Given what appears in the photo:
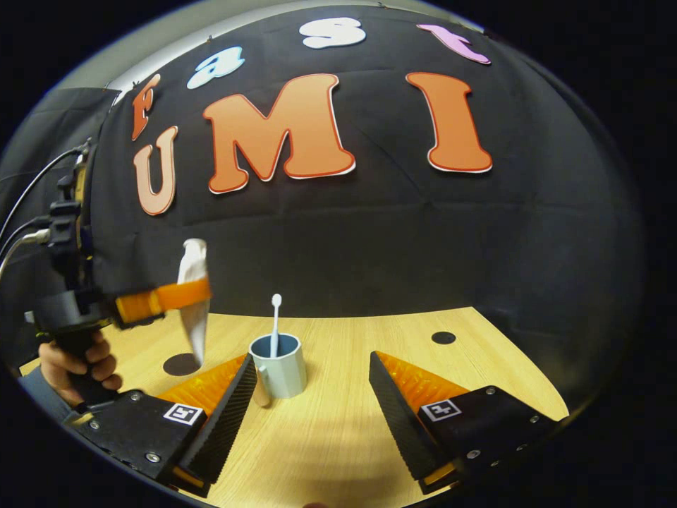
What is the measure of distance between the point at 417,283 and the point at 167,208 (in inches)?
28.61

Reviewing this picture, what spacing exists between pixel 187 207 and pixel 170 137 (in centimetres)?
27.3

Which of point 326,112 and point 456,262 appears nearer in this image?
point 326,112

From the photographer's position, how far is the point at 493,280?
0.48 m

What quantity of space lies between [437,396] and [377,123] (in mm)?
502

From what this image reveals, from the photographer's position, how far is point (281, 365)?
0.26 metres

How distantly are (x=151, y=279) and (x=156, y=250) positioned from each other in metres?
0.13

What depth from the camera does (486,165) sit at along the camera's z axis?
0.39m

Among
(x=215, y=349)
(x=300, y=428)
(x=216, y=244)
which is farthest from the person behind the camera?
(x=216, y=244)

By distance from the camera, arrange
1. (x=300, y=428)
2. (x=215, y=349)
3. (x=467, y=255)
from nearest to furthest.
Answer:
(x=300, y=428) < (x=215, y=349) < (x=467, y=255)

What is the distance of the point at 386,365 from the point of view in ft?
0.39

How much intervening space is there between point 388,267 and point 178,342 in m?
0.54

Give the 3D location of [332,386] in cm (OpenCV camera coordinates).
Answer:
(-0.2, 23.2, 29.5)

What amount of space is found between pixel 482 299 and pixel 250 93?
839mm

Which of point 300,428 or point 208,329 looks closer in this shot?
point 300,428

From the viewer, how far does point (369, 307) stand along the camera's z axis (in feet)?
1.82

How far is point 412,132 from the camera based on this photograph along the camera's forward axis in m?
0.40

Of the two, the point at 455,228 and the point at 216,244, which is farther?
the point at 216,244

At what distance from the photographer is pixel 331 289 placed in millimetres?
544

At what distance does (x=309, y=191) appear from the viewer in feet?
1.52

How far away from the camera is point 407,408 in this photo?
0.243 feet

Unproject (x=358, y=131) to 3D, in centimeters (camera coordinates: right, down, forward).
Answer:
(5.1, -28.9, 41.0)

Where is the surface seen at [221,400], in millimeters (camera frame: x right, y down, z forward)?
(-52, 79, 75)
